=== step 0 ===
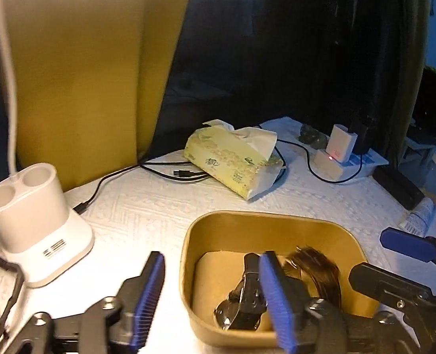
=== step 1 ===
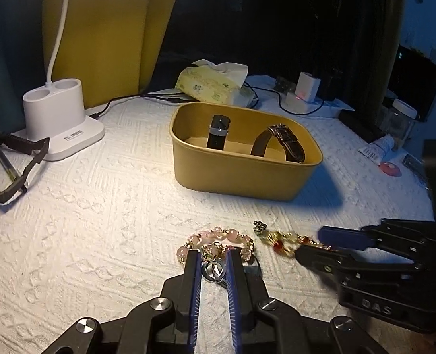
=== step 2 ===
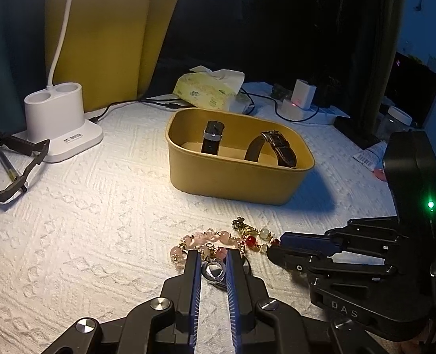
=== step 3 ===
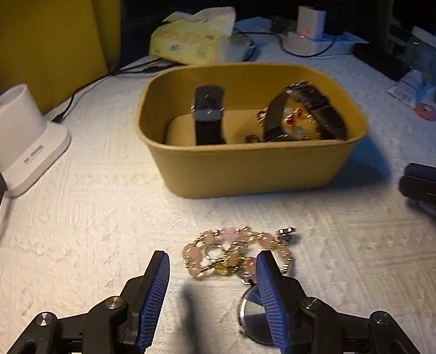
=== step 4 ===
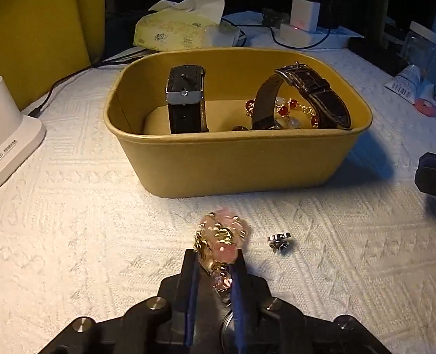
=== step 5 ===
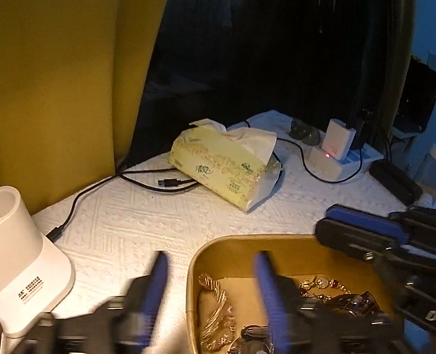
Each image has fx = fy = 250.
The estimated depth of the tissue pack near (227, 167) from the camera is 10.5 inches.
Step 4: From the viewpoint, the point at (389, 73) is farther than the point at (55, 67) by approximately 2.5 inches.
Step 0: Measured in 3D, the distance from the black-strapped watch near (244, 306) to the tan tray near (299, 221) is 4.6 inches.
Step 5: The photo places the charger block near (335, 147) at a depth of 14.8 inches.
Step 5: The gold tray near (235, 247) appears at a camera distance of 7.2 inches.
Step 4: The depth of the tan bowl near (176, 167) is 5.0 inches.
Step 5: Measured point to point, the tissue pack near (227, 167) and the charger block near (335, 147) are 8.7 inches apart.
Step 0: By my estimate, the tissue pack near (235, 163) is 12.0 inches from the camera.
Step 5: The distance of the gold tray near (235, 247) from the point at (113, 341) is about 5.3 inches.
